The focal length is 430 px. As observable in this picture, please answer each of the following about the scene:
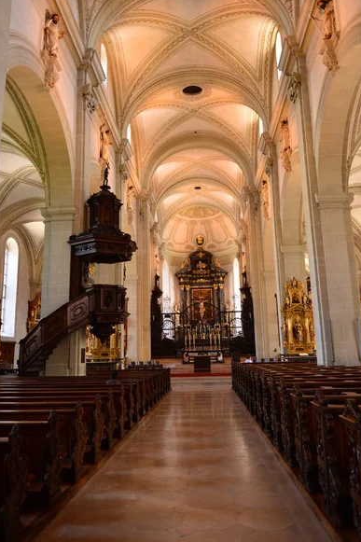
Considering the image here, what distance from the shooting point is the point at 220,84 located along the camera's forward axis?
52.7ft

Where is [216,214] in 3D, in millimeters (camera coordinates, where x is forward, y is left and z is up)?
(31909, -2710, 4238)

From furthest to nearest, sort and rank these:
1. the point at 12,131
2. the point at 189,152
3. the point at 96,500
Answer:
the point at 189,152, the point at 12,131, the point at 96,500

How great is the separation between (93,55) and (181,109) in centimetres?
781

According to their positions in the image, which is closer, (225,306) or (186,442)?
(186,442)

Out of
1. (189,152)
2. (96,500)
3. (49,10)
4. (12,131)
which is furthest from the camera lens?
(189,152)

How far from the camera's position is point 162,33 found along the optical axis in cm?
1382

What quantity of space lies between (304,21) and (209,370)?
12.0m

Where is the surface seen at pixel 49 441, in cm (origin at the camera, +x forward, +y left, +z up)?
(280, 85, -111)

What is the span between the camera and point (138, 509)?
2.93m

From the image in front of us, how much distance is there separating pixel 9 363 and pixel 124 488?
1600 cm

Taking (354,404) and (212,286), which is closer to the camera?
(354,404)

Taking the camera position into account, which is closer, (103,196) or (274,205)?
(103,196)

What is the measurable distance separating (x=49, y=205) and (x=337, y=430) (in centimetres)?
878

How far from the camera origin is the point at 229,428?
5882 millimetres

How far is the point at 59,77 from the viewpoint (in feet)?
30.8

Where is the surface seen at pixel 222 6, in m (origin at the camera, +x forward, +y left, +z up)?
(12.76, -1.25, 7.90)

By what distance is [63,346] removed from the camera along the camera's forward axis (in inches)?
370

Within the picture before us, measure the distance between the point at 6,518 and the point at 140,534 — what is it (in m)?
0.79

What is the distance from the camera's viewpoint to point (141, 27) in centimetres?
1351

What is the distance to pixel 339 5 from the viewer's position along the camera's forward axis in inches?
311

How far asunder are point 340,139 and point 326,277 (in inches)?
121

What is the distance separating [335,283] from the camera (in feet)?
30.5
